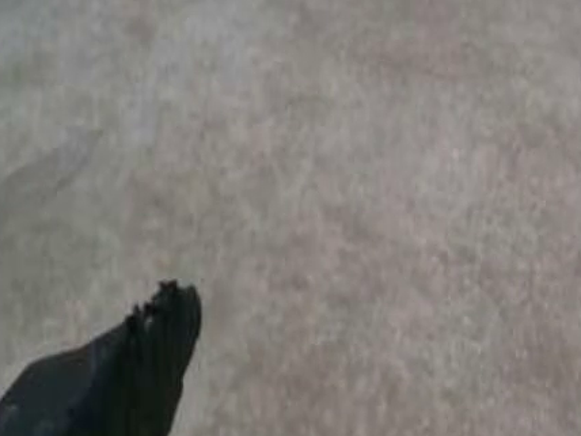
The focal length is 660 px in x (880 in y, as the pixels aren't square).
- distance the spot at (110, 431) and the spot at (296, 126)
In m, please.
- Around 0.447 m.
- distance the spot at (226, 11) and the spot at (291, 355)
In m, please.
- Around 0.371 m.
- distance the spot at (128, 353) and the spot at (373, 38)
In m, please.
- Around 0.553 m.
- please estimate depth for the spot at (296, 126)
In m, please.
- Close to 0.535 m.
